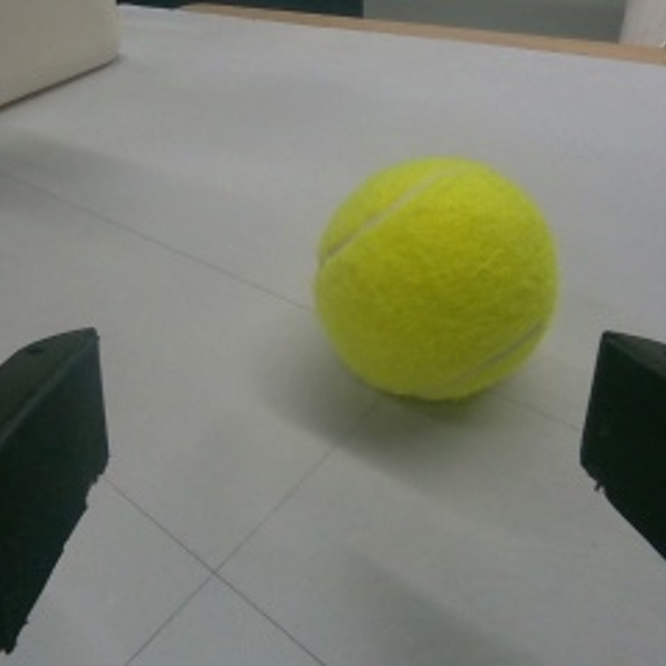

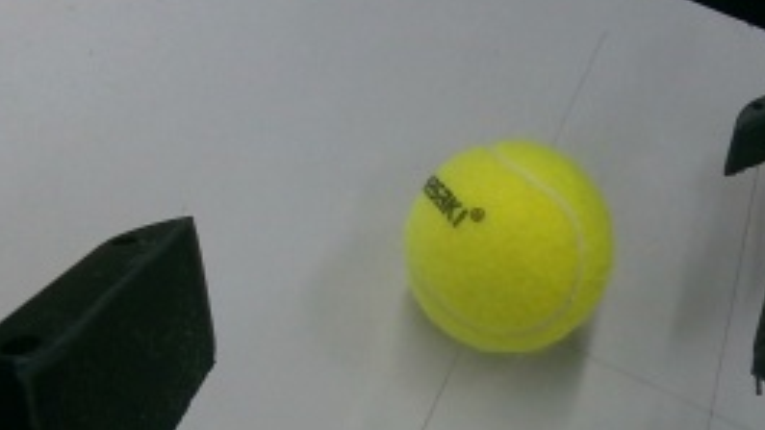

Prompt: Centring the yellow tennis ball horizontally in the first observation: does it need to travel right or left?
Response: Left

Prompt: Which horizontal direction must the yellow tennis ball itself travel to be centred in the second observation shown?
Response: Left

